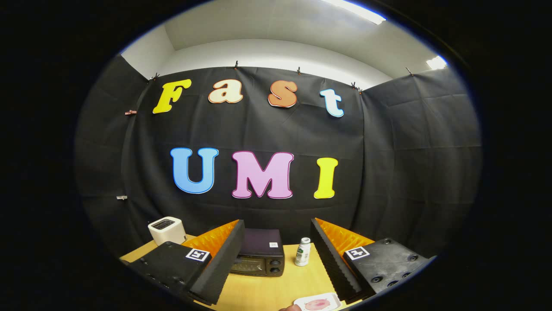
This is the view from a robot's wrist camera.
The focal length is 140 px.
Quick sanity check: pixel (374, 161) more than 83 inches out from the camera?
No
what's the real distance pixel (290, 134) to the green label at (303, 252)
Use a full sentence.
Pixel (290, 134) and the green label at (303, 252) sit about 29.1 inches from each other.
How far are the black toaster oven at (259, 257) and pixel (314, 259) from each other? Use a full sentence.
The vector from the black toaster oven at (259, 257) to pixel (314, 259) has a length of 13.5 inches.
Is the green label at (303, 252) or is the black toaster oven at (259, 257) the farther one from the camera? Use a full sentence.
Of the two, the green label at (303, 252) and the black toaster oven at (259, 257), the farther is the green label.
